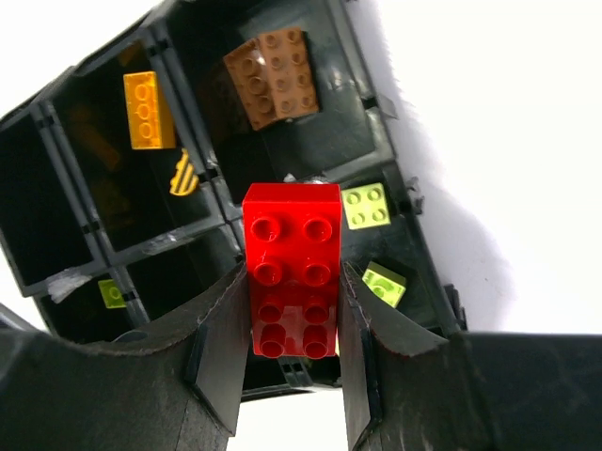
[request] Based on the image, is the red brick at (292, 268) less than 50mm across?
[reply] yes
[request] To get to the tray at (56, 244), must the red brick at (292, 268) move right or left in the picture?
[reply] left
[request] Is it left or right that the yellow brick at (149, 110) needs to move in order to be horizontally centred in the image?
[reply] right
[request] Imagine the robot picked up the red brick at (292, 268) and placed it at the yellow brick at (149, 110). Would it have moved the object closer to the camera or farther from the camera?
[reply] farther
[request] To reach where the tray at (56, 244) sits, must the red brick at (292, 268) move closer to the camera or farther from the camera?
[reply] farther
